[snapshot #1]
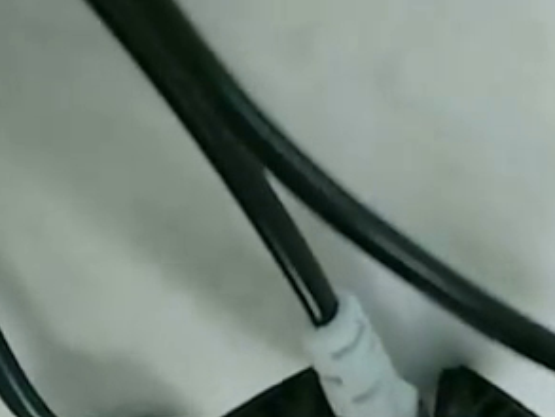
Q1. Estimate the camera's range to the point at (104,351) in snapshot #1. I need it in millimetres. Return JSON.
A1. {"value_mm": 135}

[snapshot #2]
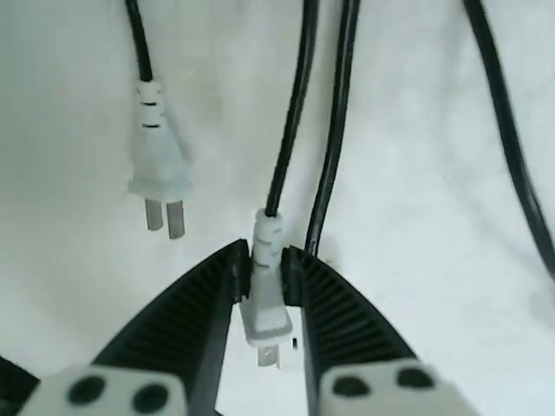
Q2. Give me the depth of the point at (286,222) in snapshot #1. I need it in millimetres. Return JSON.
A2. {"value_mm": 105}

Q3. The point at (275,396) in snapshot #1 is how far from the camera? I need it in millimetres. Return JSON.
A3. {"value_mm": 119}

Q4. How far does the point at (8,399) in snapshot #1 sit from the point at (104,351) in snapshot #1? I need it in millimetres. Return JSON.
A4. {"value_mm": 15}

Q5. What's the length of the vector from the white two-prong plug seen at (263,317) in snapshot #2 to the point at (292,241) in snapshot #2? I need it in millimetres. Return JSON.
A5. {"value_mm": 39}

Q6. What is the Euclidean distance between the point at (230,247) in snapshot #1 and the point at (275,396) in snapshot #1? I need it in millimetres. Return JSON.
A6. {"value_mm": 23}

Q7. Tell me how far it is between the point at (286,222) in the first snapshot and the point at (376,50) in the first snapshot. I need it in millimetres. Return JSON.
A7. {"value_mm": 26}

